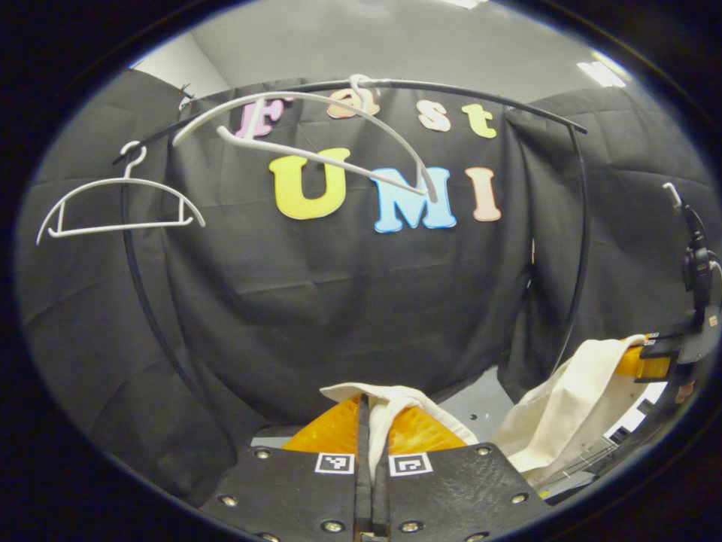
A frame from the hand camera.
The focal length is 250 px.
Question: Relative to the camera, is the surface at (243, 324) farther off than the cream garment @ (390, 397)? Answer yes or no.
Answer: yes

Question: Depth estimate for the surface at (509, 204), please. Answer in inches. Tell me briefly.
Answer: Looking through the camera, the surface at (509, 204) is about 40.0 in away.

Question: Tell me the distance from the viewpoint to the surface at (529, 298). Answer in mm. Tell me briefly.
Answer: Relative to the camera, the surface at (529, 298) sits at a depth of 1133 mm.

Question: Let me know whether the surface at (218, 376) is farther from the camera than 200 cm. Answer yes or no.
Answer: no

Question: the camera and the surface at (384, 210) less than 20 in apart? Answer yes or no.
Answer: no

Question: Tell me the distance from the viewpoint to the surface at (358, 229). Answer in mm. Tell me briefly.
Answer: The camera sees the surface at (358, 229) at a depth of 874 mm.

